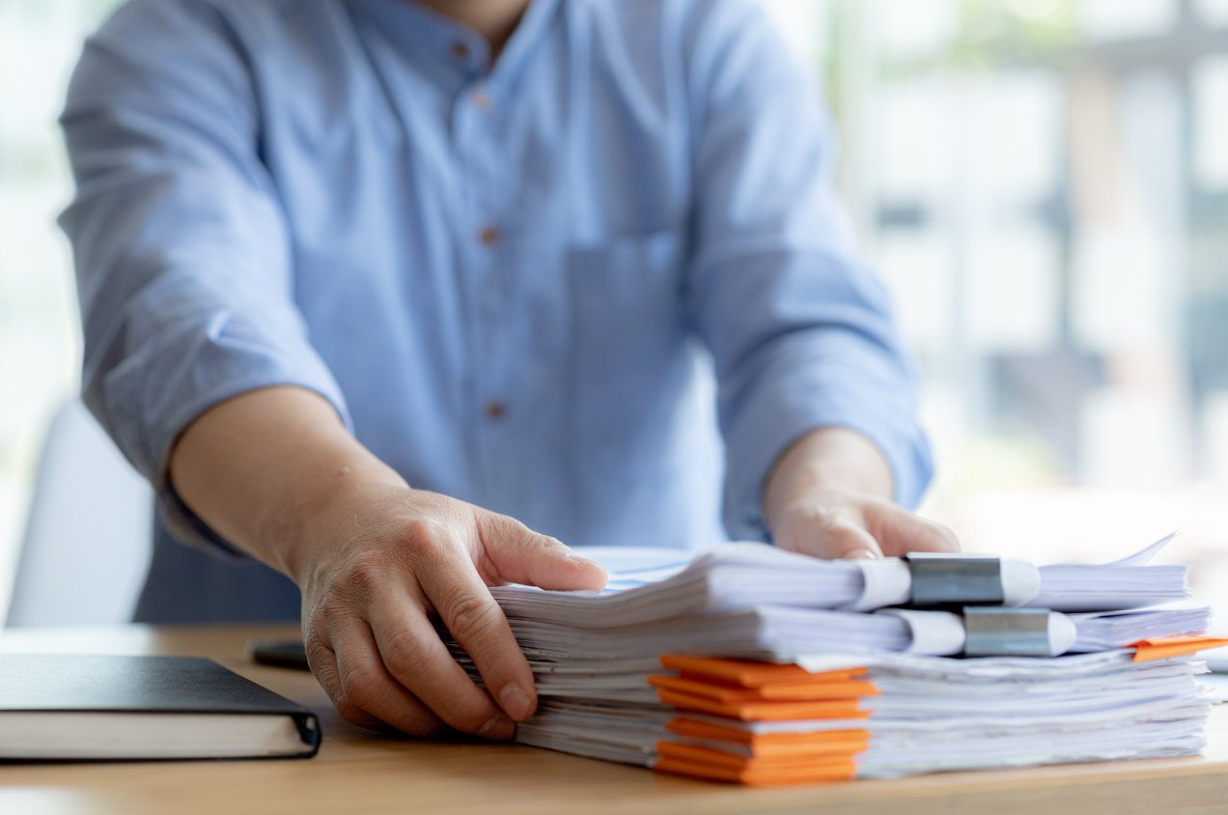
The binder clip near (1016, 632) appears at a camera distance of 62.7 cm.
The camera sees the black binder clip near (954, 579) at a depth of 62.8 cm.
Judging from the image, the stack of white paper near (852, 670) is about 27.4 cm long.
